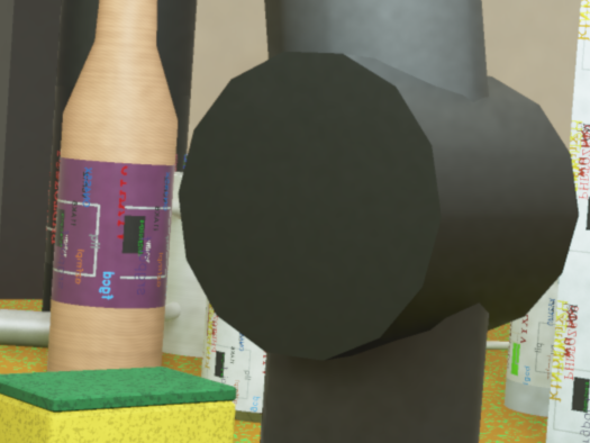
### Say the depth of the spot at pixel x=180, y=301. Roughly is fine.
97 centimeters

### The spot at pixel x=47, y=290: more than 300 centimeters from the lens or not? Reply YES or NO.
NO

### How far into the scene is the spot at pixel x=488, y=279, counting from the camera? Roughly is fine.
45 centimeters

### Tell me the distance between the sponge at x=108, y=415 and the spot at pixel x=496, y=191. Roughly is fine.
26 centimeters

### Give me the depth of the bottle at x=116, y=181. Roughly is fine.
84 centimeters

### How far off is the sponge at x=108, y=415 from whoever took this picture? Roughly is fine.
65 centimeters

